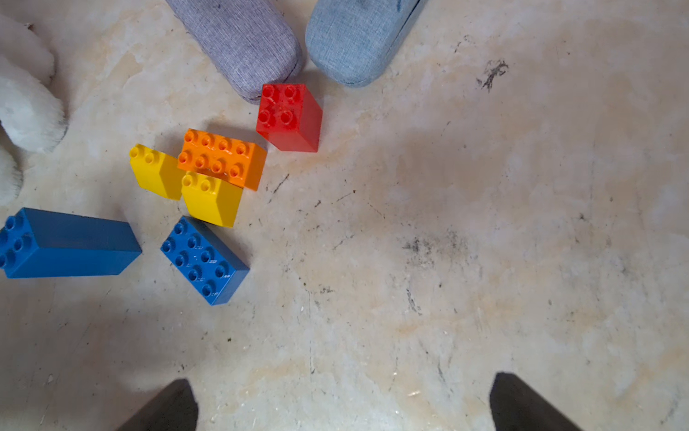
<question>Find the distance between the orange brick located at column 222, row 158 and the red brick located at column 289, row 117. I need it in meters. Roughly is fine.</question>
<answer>Close to 0.07 m.</answer>
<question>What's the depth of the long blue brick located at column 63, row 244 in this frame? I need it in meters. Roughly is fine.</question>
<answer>Depth: 0.21 m.</answer>
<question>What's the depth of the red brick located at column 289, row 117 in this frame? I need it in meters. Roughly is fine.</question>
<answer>Maybe 0.21 m.</answer>
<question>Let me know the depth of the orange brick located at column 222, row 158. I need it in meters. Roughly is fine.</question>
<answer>Depth: 0.24 m.</answer>
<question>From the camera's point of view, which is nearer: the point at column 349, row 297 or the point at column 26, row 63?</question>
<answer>The point at column 349, row 297.</answer>
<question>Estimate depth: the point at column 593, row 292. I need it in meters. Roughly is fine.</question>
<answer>Roughly 0.19 m.</answer>
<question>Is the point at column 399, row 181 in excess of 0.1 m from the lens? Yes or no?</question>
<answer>yes</answer>
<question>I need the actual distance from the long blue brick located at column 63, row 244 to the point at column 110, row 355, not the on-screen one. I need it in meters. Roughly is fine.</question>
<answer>They're about 0.11 m apart.</answer>
